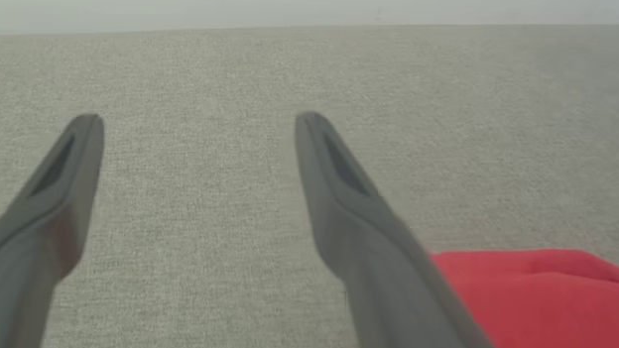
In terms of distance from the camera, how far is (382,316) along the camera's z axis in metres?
0.07

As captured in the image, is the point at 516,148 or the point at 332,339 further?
the point at 516,148

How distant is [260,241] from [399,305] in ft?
0.67

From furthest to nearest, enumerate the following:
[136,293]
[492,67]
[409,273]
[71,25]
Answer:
1. [71,25]
2. [492,67]
3. [136,293]
4. [409,273]

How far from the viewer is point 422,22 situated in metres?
0.72

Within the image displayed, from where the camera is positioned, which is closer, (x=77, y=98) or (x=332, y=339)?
(x=332, y=339)

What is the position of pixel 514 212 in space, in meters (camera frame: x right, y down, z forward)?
(0.115, 0.020, 0.311)

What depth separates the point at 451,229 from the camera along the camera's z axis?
295mm

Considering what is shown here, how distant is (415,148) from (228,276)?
15.8cm

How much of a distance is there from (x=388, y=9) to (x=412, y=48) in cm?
25.5

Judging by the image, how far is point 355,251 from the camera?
0.08 metres

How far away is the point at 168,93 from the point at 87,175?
0.965 ft

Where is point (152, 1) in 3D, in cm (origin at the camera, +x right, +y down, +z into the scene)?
(-20.8, -23.0, 60.4)

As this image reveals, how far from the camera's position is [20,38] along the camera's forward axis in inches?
17.07

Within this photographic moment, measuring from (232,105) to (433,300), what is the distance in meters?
0.30

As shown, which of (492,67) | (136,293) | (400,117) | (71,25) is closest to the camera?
(136,293)

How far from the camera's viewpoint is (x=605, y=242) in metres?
0.30

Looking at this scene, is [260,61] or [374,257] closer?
[374,257]

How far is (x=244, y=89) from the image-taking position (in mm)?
377

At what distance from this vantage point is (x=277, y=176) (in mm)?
307

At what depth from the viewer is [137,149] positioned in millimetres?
310

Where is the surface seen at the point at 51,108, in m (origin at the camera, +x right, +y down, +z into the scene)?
(-0.191, -0.047, 0.334)

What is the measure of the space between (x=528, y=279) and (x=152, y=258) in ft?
0.58
